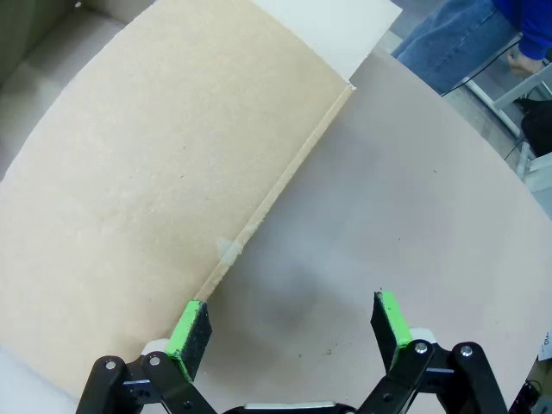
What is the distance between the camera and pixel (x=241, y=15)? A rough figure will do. 6 inches
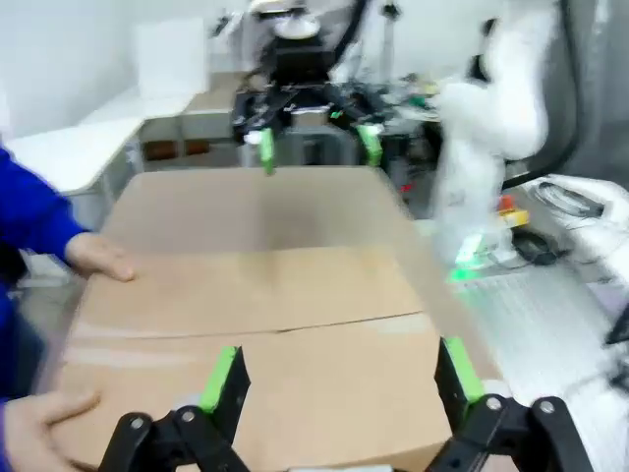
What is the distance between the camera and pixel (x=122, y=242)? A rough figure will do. 22 inches
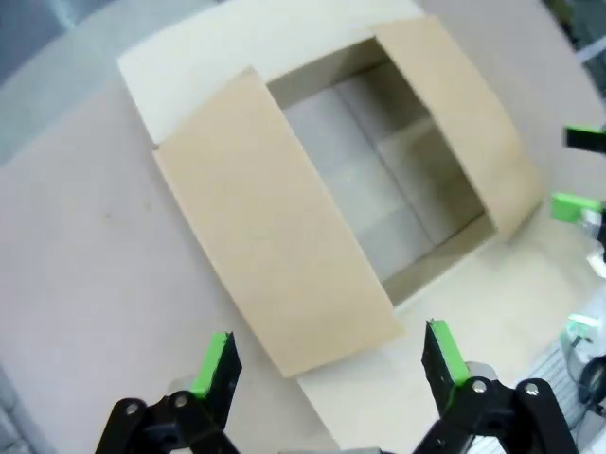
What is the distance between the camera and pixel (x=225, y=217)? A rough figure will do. 11 inches
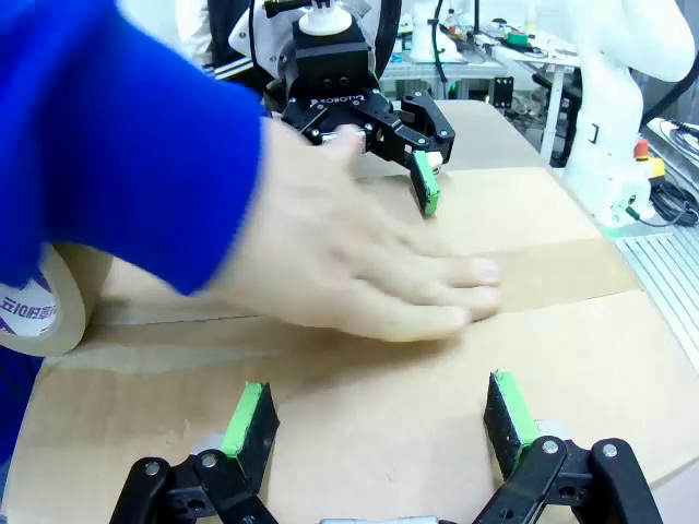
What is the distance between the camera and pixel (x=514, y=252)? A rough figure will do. 8 inches
